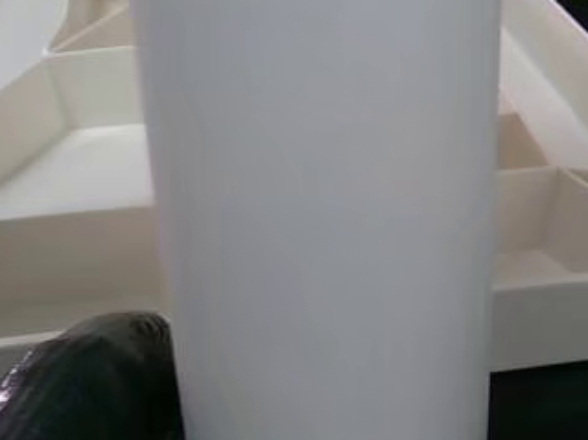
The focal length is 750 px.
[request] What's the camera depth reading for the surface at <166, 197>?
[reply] 0.077 m
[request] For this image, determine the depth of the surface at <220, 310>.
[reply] 0.075 m
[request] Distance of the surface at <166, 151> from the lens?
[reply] 0.075 m
